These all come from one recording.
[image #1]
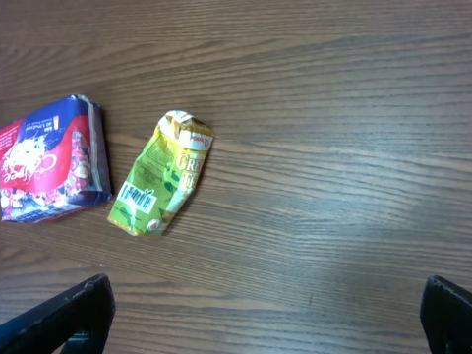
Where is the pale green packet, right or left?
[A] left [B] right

[A] left

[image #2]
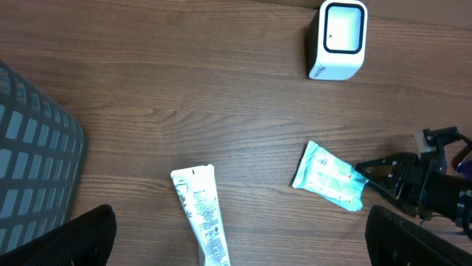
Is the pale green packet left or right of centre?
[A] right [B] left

[A] right

